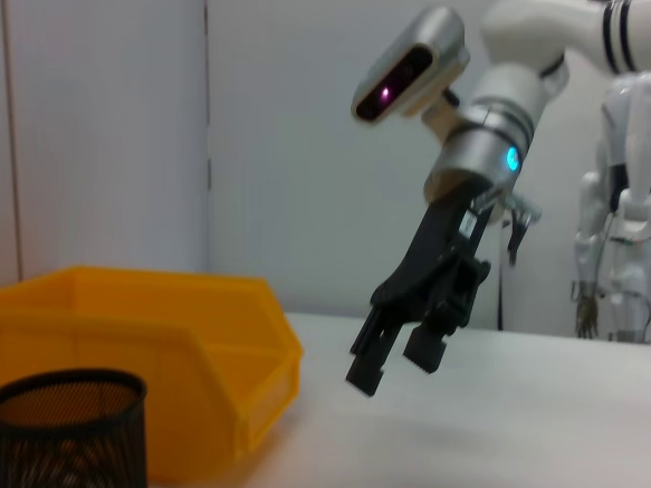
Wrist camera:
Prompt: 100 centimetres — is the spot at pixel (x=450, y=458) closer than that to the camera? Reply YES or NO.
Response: YES

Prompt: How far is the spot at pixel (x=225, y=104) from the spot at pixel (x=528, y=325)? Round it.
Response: approx. 210 centimetres

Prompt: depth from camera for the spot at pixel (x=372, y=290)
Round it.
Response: approx. 90 centimetres

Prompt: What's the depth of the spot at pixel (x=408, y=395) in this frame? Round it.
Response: approx. 63 centimetres

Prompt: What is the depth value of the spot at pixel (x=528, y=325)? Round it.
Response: approx. 272 centimetres

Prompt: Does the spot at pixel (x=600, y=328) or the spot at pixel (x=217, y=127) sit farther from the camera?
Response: the spot at pixel (x=600, y=328)

